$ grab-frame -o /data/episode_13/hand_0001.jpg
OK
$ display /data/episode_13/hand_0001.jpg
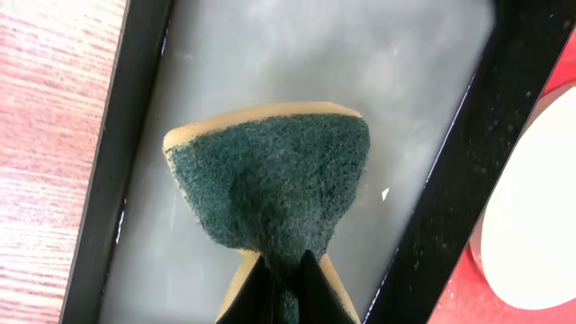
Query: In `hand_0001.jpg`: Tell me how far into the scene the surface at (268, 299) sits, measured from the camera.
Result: about 76 millimetres
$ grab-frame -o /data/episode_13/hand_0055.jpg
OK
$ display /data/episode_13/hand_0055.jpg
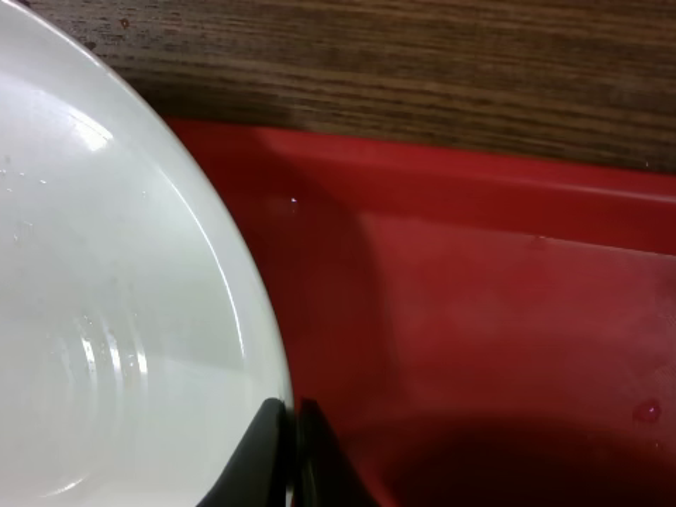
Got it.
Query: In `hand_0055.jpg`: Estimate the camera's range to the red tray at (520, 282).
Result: about 109 millimetres
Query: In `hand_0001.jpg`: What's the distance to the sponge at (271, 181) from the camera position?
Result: about 78 millimetres
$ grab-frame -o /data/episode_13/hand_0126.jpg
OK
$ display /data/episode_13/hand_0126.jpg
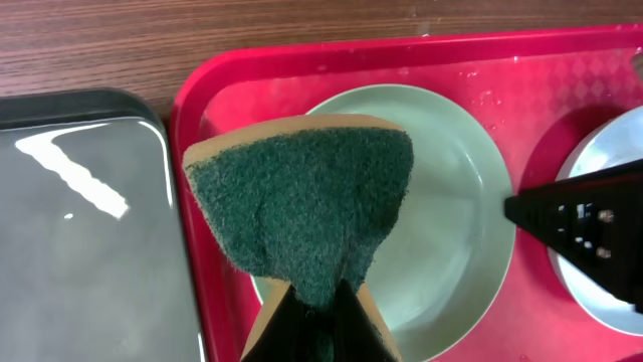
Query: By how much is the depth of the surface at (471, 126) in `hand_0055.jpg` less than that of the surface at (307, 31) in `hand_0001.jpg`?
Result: 39 millimetres
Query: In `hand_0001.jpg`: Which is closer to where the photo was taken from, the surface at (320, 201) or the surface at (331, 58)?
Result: the surface at (320, 201)
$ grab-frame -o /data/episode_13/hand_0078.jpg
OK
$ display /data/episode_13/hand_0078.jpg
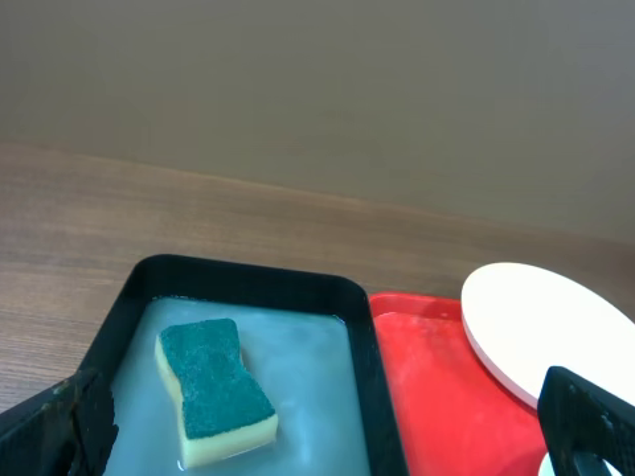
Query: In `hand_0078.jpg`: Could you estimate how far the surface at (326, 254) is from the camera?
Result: about 480 millimetres
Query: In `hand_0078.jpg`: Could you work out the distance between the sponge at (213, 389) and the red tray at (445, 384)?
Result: about 186 millimetres
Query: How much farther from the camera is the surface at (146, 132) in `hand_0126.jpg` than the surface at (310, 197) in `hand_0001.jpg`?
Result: 108 millimetres
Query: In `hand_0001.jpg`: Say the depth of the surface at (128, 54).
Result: about 101 millimetres
